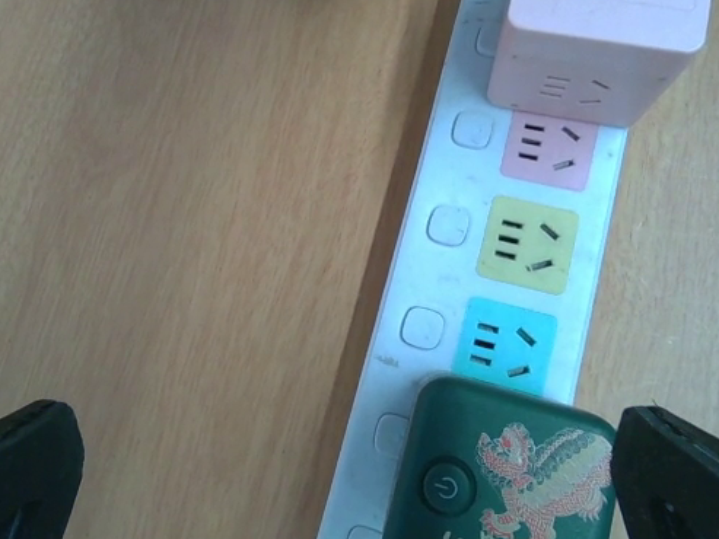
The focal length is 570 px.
Relative to the green adapter, the gripper is on the left.
Compared with the white plastic power strip, the jaws are further to the left in the image.
Gripper direction (vertical, image) to get away from the green adapter: up.
toward the white plastic power strip, the camera-relative depth direction for the green adapter: farther
